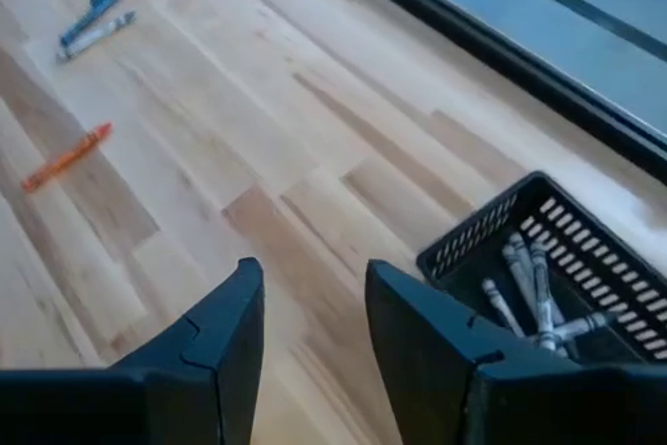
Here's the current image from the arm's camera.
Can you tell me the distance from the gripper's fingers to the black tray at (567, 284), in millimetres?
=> About 274 mm.
